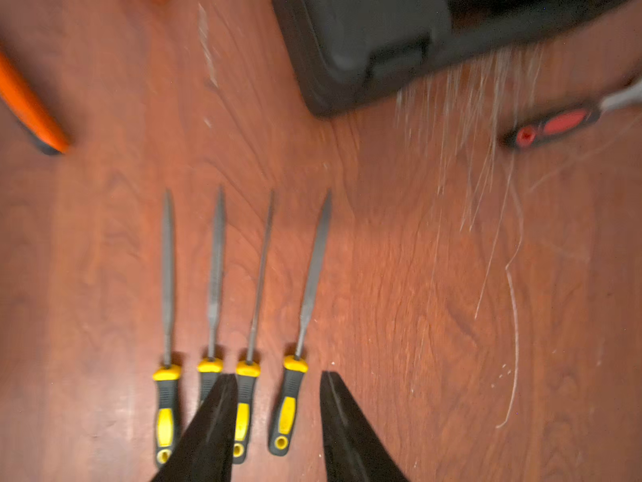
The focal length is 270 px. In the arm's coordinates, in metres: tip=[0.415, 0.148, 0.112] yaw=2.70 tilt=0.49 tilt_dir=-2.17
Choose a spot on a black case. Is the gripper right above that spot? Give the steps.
Black case: at (361, 45)
Spot straight below the gripper: (274, 320)
Error right in the image ≈ 0.038 m
Error up in the image ≈ 0.141 m
Image right, in the arm's axes = (cos(yaw), sin(yaw)) = (cos(2.70), sin(2.70)) = (-0.904, 0.427)
Image up, in the arm's axes = (-sin(yaw), cos(yaw)) = (-0.427, -0.904)
Move = error right × image right + error up × image up = 0.038 × (-0.904, 0.427) + 0.141 × (-0.427, -0.904) = (-0.095, -0.111) m
Target = tip + move = (0.415, 0.148) + (-0.095, -0.111) = (0.320, 0.037) m
Length of the move = √((-0.095)² + (-0.111)²) = 0.146 m
Lined up (within 0.02 m)? 0.146 ≥ 0.02, so no
